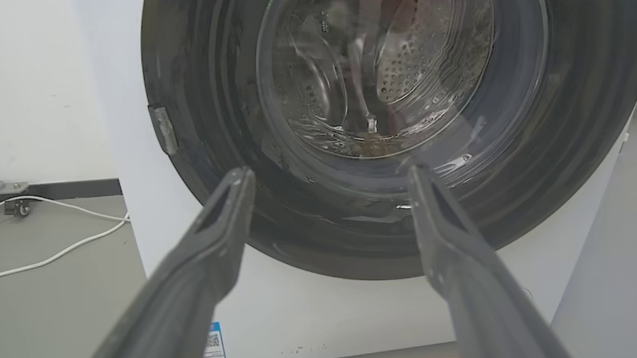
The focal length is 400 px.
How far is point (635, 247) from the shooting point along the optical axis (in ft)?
2.789

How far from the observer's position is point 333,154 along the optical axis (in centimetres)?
48.5

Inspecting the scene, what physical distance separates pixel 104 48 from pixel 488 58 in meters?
0.404

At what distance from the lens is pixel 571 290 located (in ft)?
2.499

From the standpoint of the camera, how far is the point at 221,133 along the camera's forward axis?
0.400 meters

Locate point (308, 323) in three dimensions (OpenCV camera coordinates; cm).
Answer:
(-1.4, 21.1, 59.1)

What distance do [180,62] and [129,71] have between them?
0.057m

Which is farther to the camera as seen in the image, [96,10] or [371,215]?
[371,215]

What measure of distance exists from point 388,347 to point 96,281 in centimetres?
62.8

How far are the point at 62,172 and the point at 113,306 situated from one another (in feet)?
1.669

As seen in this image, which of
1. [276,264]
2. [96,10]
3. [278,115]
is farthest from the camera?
[276,264]

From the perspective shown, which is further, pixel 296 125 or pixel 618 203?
pixel 618 203

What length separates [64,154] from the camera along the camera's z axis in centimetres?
108.1

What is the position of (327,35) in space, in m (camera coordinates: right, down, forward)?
(0.010, -0.158, 0.426)

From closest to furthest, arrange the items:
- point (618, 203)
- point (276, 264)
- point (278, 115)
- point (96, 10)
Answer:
1. point (96, 10)
2. point (278, 115)
3. point (276, 264)
4. point (618, 203)

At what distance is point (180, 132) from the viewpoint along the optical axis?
15.23 inches

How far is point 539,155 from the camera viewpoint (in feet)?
1.457

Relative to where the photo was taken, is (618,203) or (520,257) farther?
(618,203)

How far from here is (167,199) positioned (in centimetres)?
45.5

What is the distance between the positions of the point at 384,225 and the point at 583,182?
0.241m

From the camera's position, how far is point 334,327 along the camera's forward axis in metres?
0.602

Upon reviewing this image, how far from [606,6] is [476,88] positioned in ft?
0.503

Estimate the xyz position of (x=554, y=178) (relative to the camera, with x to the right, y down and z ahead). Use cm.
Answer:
(28.0, 0.0, 45.1)
